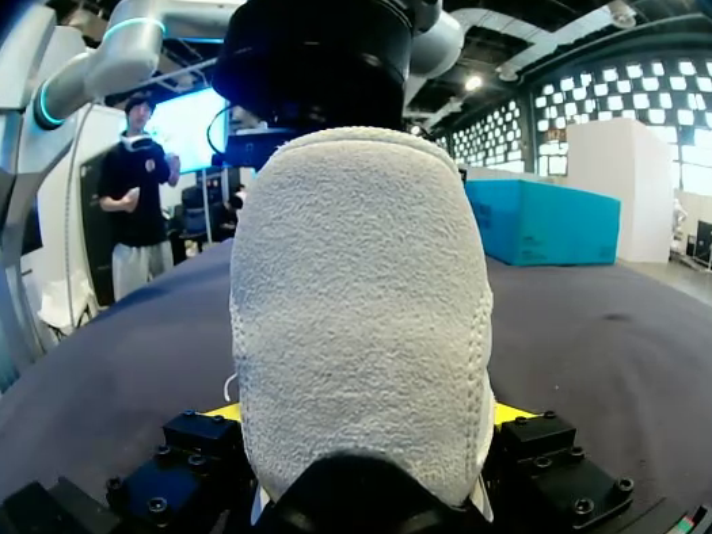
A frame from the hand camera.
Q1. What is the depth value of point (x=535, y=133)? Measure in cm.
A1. about 474.7 cm

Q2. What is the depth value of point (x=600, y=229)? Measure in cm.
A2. about 39.9 cm

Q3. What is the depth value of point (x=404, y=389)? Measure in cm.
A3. about 5.1 cm

